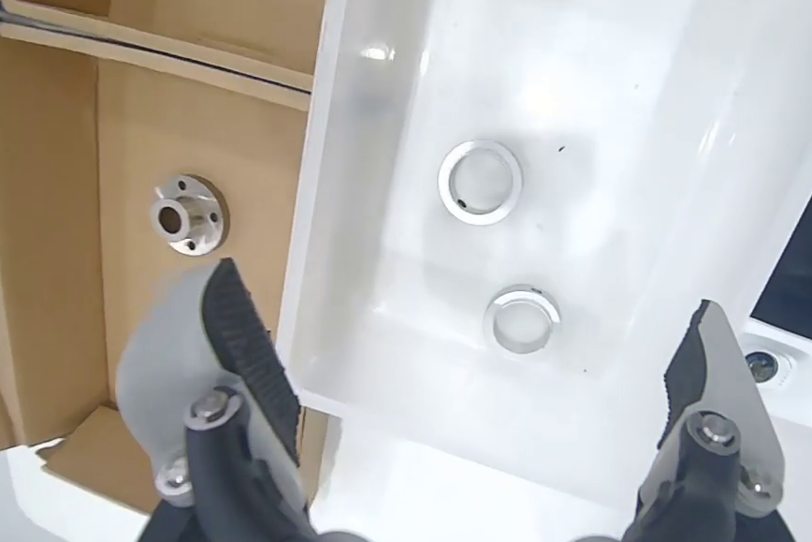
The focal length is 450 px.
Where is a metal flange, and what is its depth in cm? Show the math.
Location: (190, 215)
Edges: (163, 184), (220, 247)
Span in pixels = √((220 - 163)² + (247 - 184)²) = 85 px
Physical span ≈ 5.7 cm
Depth = focal length · physical span / span in pixels = 450 · 5.7 / 85 = 30.2 cm
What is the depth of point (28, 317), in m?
0.310
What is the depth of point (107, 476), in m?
0.335
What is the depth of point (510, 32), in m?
0.245
